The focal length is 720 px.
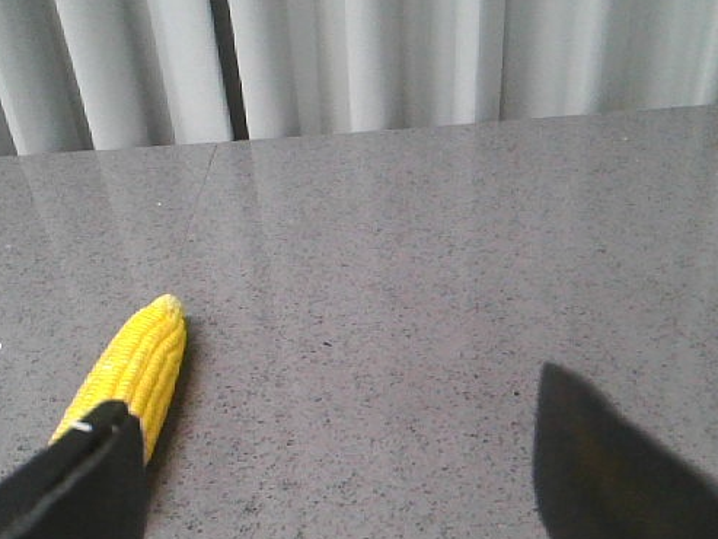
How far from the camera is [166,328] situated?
0.44m

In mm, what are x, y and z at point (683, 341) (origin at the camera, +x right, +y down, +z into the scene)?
(205, 45, 467)

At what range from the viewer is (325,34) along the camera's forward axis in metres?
0.74

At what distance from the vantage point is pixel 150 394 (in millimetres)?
399

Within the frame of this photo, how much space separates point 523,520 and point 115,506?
0.30 metres

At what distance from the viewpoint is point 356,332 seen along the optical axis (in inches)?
19.27

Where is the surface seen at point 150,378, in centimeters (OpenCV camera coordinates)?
(-11.8, 6.1, 40.4)

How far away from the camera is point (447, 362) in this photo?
0.46 metres

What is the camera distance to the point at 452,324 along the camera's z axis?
493 mm

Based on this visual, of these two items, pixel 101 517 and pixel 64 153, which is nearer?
pixel 101 517

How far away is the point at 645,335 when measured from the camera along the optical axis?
0.47 meters

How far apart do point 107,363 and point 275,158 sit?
0.38 m

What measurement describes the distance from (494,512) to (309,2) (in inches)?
21.57

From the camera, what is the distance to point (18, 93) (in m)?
0.75

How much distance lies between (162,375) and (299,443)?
8.9 centimetres

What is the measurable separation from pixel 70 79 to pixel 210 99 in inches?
6.20

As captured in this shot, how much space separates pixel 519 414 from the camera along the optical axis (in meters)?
0.42

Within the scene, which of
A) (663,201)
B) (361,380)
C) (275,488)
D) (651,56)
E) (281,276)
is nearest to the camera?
(275,488)

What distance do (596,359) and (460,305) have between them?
97 mm

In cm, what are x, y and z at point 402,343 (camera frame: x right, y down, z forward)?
(2.9, 4.9, 47.8)

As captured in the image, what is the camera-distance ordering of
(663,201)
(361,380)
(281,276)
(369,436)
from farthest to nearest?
(663,201)
(281,276)
(361,380)
(369,436)

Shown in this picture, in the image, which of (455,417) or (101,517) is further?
(455,417)

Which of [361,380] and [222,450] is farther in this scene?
[361,380]
